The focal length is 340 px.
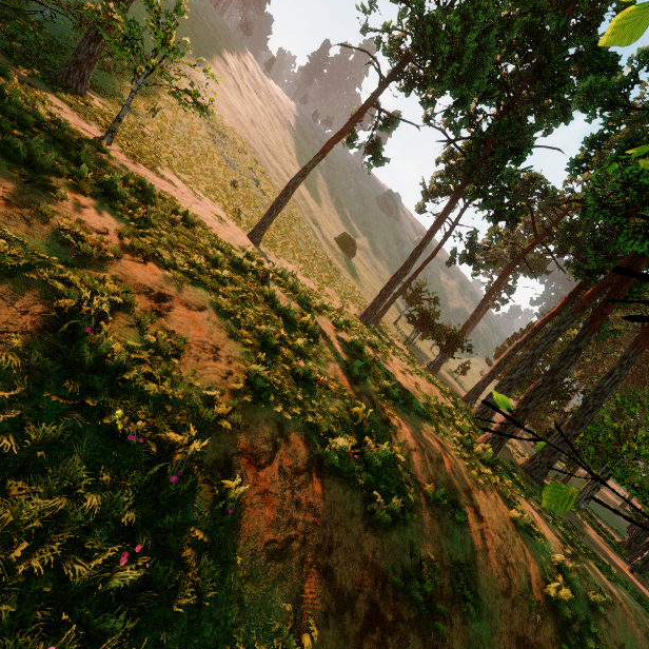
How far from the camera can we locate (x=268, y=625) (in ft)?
13.3

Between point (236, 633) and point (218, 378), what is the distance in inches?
126

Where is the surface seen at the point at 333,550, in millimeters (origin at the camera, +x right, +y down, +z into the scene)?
(133, 3516, 5254)

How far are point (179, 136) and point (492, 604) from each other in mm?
28687

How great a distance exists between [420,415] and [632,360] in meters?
16.0

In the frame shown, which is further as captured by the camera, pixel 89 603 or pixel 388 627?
pixel 388 627

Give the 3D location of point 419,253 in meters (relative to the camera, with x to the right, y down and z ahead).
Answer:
(6.71, -5.04, 23.90)

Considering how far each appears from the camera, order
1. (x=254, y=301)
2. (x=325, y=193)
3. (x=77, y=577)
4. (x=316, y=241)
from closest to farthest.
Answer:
(x=77, y=577) → (x=254, y=301) → (x=316, y=241) → (x=325, y=193)

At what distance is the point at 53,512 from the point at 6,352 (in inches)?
67.7

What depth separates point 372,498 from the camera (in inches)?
251

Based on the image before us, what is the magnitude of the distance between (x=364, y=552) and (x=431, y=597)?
1.73 metres

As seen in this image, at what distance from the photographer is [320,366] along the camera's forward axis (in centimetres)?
866

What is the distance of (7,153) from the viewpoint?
560 cm

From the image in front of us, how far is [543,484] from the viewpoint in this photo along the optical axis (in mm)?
19718

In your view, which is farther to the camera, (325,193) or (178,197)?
(325,193)

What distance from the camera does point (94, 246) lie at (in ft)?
17.7

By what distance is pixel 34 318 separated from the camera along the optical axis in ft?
12.9

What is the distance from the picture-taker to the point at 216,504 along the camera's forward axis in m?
4.17

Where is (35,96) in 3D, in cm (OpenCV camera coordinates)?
(-858, -677, 990)

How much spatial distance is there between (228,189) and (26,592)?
25.7 m

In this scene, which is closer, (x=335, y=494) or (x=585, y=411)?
(x=335, y=494)

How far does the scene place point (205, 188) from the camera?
20.5 metres

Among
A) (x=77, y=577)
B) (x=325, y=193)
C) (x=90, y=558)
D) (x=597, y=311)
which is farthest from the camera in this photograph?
(x=325, y=193)
